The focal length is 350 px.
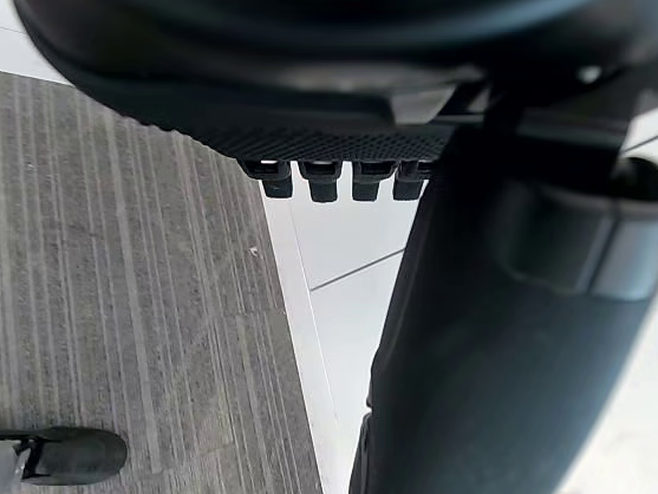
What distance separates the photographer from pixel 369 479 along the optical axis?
0.061m

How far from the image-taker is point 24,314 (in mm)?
487

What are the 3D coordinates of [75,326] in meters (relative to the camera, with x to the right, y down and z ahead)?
(-0.370, 0.116, 0.518)

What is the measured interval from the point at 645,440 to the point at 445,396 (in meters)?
0.403

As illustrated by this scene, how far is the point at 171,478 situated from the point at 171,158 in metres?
0.551

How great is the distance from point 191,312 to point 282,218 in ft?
0.837

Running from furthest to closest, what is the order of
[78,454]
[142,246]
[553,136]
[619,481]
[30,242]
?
1. [142,246]
2. [30,242]
3. [78,454]
4. [619,481]
5. [553,136]

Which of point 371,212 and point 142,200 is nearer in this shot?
point 371,212

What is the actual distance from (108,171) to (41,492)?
0.476 m

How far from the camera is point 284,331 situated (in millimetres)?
721

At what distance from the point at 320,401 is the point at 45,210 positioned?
0.551m

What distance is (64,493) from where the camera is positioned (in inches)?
17.79

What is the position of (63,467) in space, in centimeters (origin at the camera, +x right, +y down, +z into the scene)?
(-32.8, 27.2, 43.0)

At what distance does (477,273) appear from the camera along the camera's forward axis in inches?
1.79

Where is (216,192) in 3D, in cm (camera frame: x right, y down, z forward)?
(-23.1, -11.3, 73.3)

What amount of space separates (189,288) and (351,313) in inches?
11.57

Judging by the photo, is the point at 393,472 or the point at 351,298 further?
the point at 351,298

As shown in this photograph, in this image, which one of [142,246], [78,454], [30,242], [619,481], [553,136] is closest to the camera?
[553,136]

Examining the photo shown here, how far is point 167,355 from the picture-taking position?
578mm

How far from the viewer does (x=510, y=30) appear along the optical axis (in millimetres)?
39

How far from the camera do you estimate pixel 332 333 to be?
627 mm

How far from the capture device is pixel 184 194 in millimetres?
689

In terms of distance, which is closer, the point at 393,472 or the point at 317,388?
the point at 393,472
